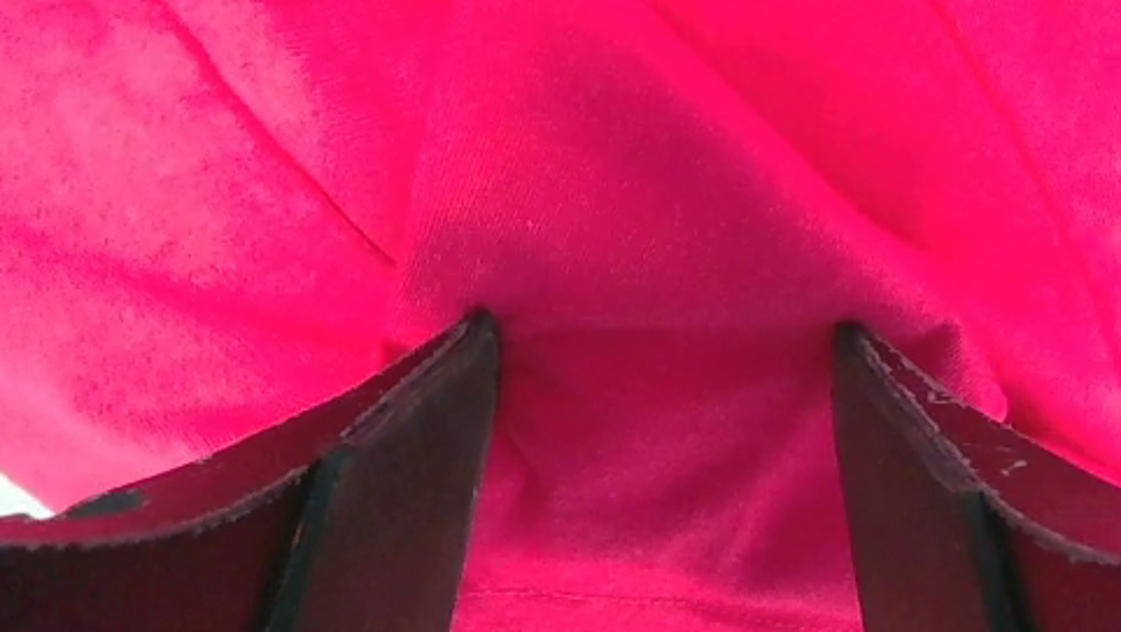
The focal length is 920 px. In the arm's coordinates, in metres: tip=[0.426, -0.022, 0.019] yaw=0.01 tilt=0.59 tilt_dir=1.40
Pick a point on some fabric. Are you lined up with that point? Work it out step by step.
Fabric: pixel (672, 17)
Where the gripper would land: (661, 340)
Offset right in the image ≈ 0.002 m
Offset up in the image ≈ 0.052 m
Image right, in the arm's axes = (cos(yaw), sin(yaw)) = (cos(0.01), sin(0.01)) = (1.000, 0.010)
Image up, in the arm's axes = (-sin(yaw), cos(yaw)) = (-0.010, 1.000)
Move = offset right × image right + offset up × image up = 0.002 × (1.000, 0.010) + 0.052 × (-0.010, 1.000) = (0.001, 0.052) m
Goal = tip + move = (0.426, -0.022) + (0.001, 0.052) = (0.427, 0.030) m
Distance to move = √(0.001² + 0.052²) = 0.052 m
Lined up (within 0.02 m)? 0.052 ≥ 0.02, so no
